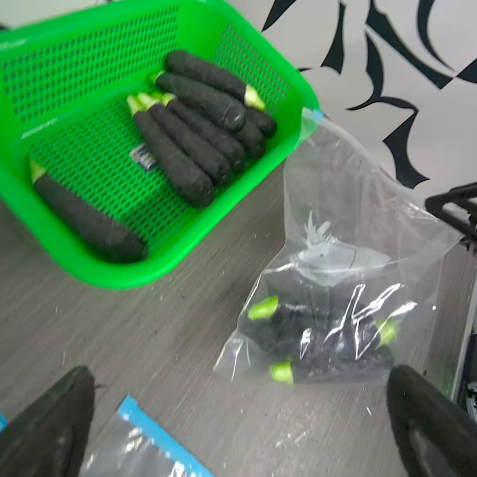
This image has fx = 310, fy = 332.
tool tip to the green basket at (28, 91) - 36.6 centimetres
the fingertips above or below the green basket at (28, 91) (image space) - below
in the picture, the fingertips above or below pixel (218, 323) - below
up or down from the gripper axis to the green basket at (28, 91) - up
